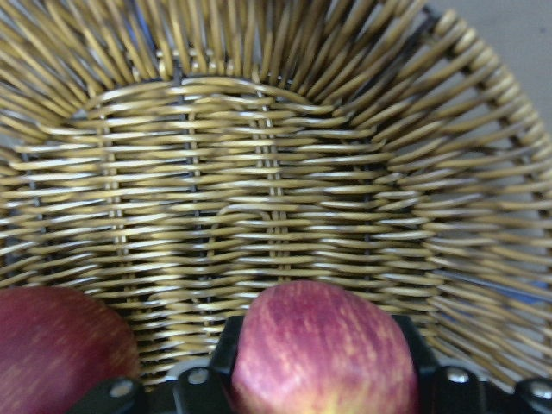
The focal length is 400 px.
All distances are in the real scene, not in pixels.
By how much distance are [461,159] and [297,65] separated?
62 mm

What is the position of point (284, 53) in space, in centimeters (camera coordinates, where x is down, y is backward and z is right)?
(-5.2, -13.3, 0.2)

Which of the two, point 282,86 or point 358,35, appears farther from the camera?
point 282,86

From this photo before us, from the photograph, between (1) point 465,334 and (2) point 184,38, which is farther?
(1) point 465,334

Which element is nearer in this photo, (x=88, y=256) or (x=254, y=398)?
(x=254, y=398)

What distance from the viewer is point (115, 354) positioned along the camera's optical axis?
134mm

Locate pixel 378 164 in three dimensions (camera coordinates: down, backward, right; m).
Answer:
(-0.017, -0.151, 0.038)

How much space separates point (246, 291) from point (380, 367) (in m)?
0.07

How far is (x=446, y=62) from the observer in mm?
112

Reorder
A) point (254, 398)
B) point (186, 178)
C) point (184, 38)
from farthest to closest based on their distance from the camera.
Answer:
point (186, 178) > point (184, 38) > point (254, 398)

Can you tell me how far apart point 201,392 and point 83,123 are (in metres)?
0.10

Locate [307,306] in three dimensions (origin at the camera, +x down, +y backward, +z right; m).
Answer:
(0.029, -0.119, 0.009)

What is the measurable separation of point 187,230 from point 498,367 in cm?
12.7

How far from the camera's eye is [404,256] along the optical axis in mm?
159

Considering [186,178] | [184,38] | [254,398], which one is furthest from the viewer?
[186,178]

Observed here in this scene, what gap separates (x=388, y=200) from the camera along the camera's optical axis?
0.505ft

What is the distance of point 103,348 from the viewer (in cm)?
13.1

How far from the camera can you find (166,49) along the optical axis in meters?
0.14

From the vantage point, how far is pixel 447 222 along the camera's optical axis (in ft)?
0.48

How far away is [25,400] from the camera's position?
10.7 cm

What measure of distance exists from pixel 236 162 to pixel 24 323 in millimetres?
86

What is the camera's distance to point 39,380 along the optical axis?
11.1 cm

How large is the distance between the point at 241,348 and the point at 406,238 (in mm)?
77
